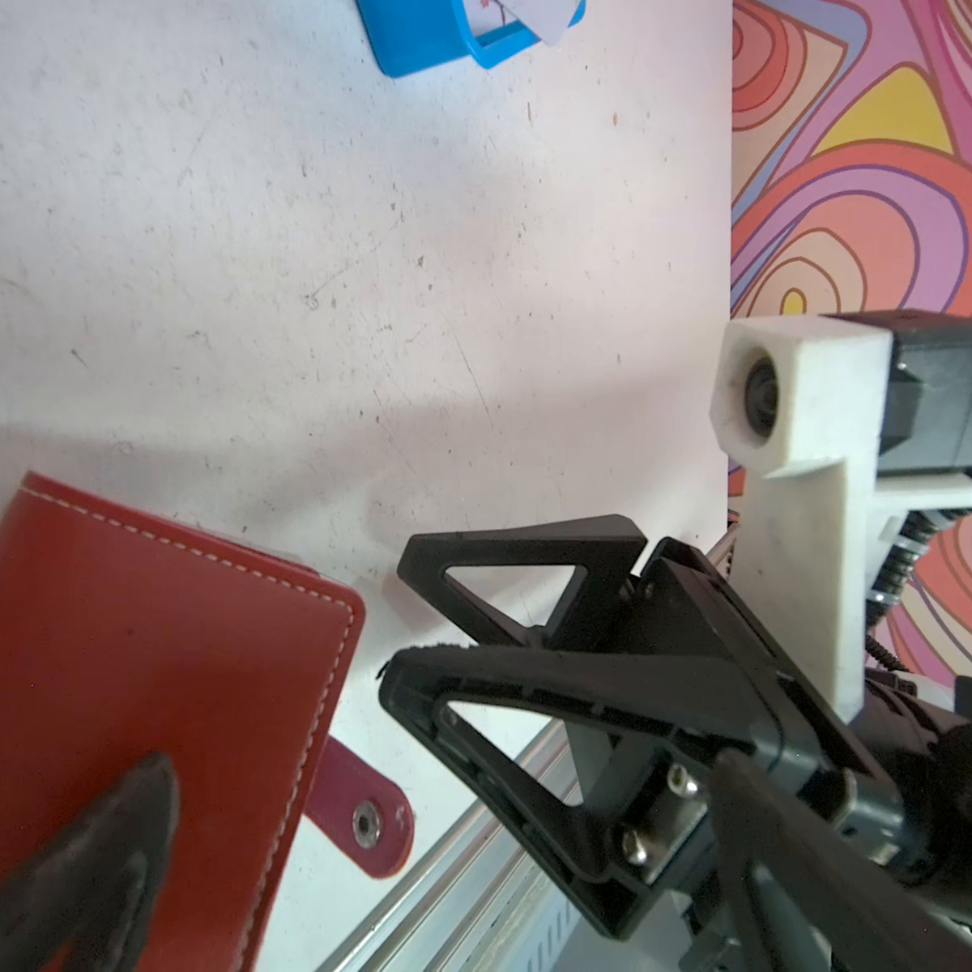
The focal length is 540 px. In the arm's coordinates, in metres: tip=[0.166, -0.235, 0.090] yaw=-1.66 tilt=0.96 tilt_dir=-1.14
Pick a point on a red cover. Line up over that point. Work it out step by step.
Red cover: pixel (99, 673)
Going straight down, the gripper lands at: (201, 674)
Error right in the picture ~ -0.035 m
Error up in the picture ~ 0.019 m
Picture right, in the arm's axes = (cos(yaw), sin(yaw)) = (cos(-1.66), sin(-1.66)) = (-0.089, -0.996)
Picture up, in the arm's axes = (-sin(yaw), cos(yaw)) = (0.996, -0.089)
Move = error right * picture right + error up * picture up = -0.035 * (-0.089, -0.996) + 0.019 * (0.996, -0.089) = (0.022, 0.033) m
Goal = tip + move = (0.166, -0.235) + (0.022, 0.033) = (0.188, -0.202) m
Distance to move = sqrt(0.022**2 + 0.033**2) = 0.040 m
Lined up to begin with (within 0.02 m)? 0.040 >= 0.02, so no
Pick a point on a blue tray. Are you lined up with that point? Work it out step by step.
Blue tray: pixel (419, 51)
Going straight down, the gripper lands at: (201, 674)
Error right in the picture ~ 0.061 m
Error up in the picture ~ 0.170 m
Picture right, in the arm's axes = (cos(yaw), sin(yaw)) = (cos(-1.66), sin(-1.66)) = (-0.089, -0.996)
Picture up, in the arm's axes = (-sin(yaw), cos(yaw)) = (0.996, -0.089)
Move = error right * picture right + error up * picture up = 0.061 * (-0.089, -0.996) + 0.170 * (0.996, -0.089) = (0.164, -0.076) m
Goal = tip + move = (0.166, -0.235) + (0.164, -0.076) = (0.330, -0.311) m
Distance to move = sqrt(0.164**2 + (-0.076)**2) = 0.181 m
Lined up (within 0.02 m)? 0.181 >= 0.02, so no
